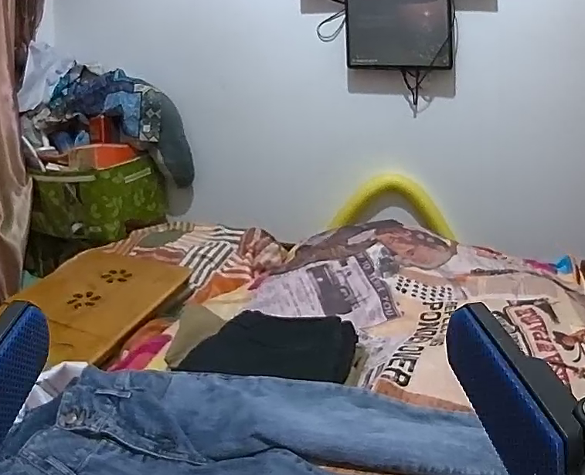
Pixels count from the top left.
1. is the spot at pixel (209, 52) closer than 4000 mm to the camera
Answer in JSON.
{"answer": true}
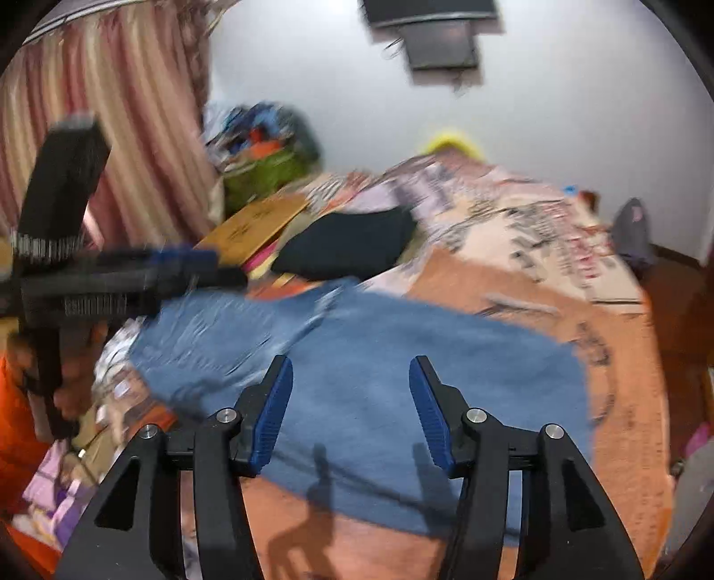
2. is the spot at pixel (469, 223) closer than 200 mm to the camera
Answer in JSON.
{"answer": false}
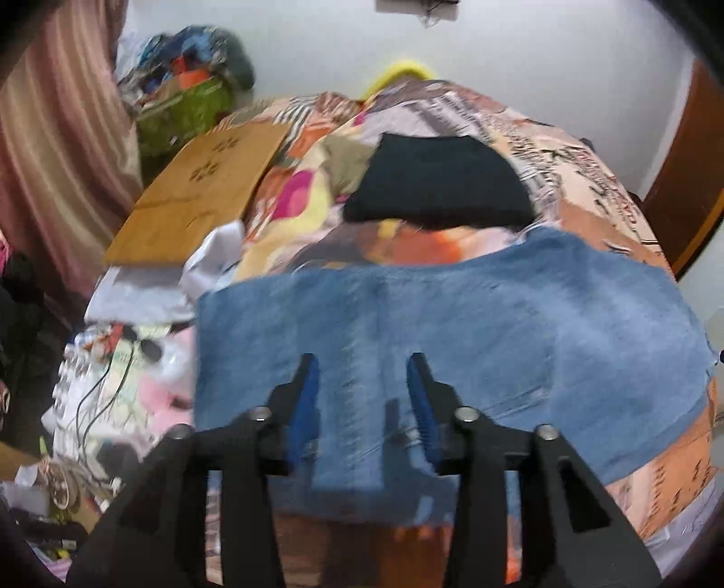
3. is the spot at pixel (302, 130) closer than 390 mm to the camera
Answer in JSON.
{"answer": false}
